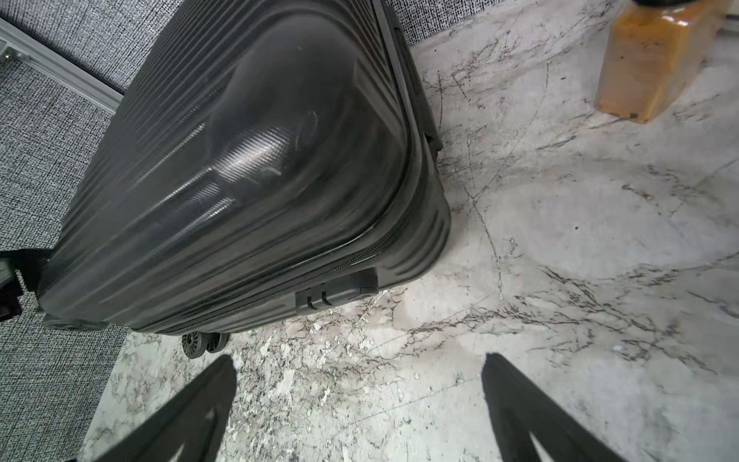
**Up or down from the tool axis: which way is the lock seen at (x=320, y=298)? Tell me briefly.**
Move the gripper down.

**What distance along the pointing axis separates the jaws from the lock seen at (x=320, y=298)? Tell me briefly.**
Close to 113 millimetres.

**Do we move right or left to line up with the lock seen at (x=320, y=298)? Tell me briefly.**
left

